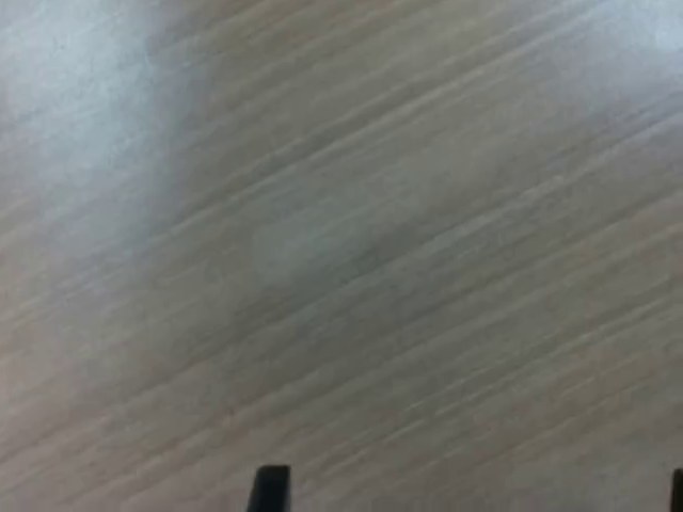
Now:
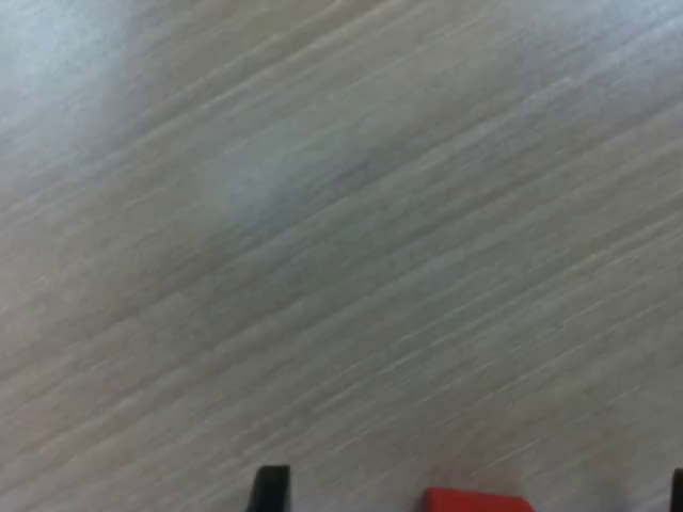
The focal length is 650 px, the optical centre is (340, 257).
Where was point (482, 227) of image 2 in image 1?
[482, 308]
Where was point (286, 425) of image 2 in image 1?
[300, 487]
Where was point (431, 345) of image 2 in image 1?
[435, 415]
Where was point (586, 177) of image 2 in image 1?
[576, 264]
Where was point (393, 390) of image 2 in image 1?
[399, 457]
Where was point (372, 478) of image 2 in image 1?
out of view
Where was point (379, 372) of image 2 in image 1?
[387, 440]
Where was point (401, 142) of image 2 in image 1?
[409, 230]
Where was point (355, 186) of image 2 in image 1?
[367, 268]
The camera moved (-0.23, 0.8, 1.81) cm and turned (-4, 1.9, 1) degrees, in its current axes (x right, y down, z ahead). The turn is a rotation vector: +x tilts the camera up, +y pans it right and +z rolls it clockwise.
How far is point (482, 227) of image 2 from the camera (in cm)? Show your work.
In image 1: (482, 308)
Lens distortion: small
Without the rotation = (482, 308) rotated by (4, -1.9, -1) degrees = (460, 260)
Disparity in y = 260 - 227 = 33 px
Pixels from centre = 260 - 257 = 3 px
Depth = (focal length * move down - pixels from centre * move ahead) / disparity = (650 * 0.8 - 3 * 1.81) / 33 = (520 - 5.43) / 33 = 514.57 / 33 = 15.6 cm
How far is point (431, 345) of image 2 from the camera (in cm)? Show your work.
In image 1: (435, 415)
Lens distortion: small
Without the rotation = (435, 415) rotated by (4, -1.9, -1) degrees = (414, 366)
Disparity in y = 366 - 345 = 21 px
Pixels from centre = 366 - 257 = 109 px
Depth = (focal length * move down - pixels from centre * move ahead) / disparity = (650 * 0.8 - 109 * 1.81) / 21 = (520 - 197.29) / 21 = 322.71 / 21 = 15.4 cm
